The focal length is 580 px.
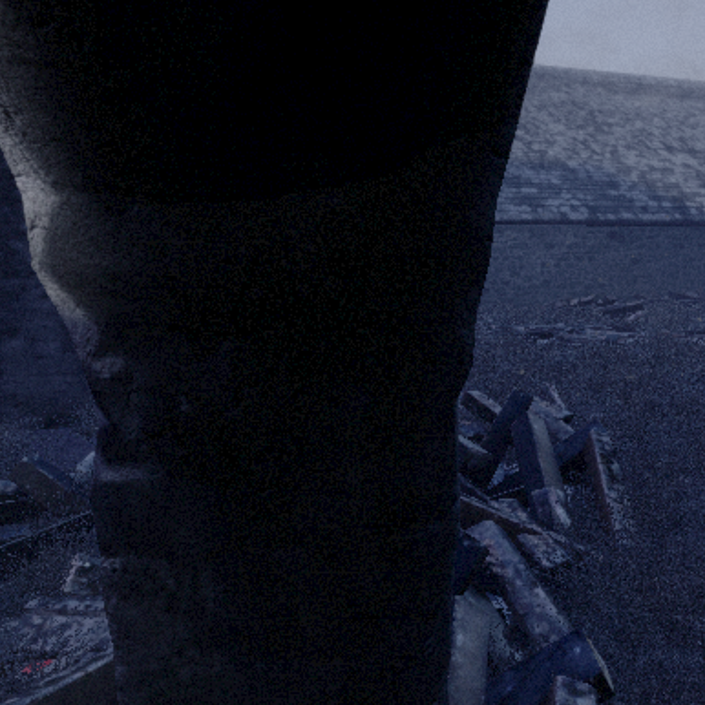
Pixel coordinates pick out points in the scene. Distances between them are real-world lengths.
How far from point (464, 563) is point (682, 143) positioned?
892 inches

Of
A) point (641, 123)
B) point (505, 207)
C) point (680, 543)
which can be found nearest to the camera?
point (680, 543)

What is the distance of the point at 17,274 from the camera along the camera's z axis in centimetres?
727

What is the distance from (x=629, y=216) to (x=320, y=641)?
18.4m

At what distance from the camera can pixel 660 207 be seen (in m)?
17.4

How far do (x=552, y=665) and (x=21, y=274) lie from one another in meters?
7.07

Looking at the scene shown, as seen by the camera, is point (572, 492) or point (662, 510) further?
point (572, 492)

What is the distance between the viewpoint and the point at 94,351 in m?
1.36

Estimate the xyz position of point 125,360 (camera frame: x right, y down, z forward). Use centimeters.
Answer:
(-48, 2, 136)

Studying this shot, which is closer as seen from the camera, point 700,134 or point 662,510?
point 662,510

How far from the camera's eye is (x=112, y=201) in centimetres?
116

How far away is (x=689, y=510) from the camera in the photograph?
12.8 feet

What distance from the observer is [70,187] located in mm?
1140

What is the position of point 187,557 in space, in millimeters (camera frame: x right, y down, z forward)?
(-371, 477, 1443)

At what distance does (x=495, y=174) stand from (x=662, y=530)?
333cm

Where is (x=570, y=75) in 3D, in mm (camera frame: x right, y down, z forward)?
(8847, -11145, 22241)

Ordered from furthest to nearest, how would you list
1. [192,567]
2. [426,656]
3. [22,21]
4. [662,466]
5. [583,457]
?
1. [583,457]
2. [662,466]
3. [426,656]
4. [192,567]
5. [22,21]

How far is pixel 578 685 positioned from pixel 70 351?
6.93 metres

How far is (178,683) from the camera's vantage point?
1509 mm

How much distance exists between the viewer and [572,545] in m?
3.25

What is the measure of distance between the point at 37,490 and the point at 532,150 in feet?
58.8

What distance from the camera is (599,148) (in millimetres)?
19026

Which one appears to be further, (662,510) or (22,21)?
(662,510)
